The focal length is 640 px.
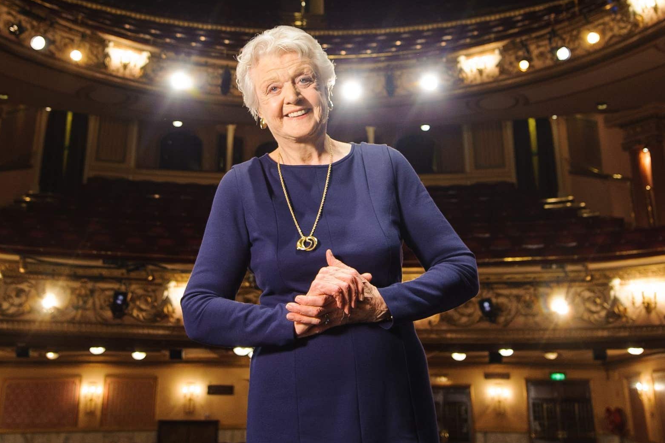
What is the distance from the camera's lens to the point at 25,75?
10279mm

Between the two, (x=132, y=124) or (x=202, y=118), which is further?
(x=132, y=124)

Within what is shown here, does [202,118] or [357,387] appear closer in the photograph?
[357,387]

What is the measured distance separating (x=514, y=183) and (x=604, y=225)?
4269 millimetres

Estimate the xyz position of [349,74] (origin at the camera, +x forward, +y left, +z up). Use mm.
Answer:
(11706, -304, 2720)

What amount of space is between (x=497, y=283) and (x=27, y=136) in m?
11.8

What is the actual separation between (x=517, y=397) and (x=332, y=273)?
13.6 m

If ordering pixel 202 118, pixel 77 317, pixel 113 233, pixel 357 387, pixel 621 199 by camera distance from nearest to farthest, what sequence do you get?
1. pixel 357 387
2. pixel 77 317
3. pixel 113 233
4. pixel 202 118
5. pixel 621 199

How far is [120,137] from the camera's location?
53.6 ft

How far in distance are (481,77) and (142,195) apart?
772cm

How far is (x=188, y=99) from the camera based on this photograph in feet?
37.7

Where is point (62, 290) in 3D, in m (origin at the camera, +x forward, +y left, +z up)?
(8.16, 3.51, -0.90)

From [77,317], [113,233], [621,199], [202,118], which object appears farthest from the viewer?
[621,199]

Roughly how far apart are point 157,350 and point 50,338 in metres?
2.40

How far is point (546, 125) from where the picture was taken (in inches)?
633

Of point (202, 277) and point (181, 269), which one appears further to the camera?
point (181, 269)

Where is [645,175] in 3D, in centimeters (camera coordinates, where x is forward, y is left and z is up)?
(1305, -624, 92)

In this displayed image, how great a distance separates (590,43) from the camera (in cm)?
1025

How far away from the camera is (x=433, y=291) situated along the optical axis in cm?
103

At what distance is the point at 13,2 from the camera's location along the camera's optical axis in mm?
9427

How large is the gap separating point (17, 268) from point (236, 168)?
306 inches

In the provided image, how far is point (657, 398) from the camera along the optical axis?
1128 centimetres

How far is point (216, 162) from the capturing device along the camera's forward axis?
17011 mm
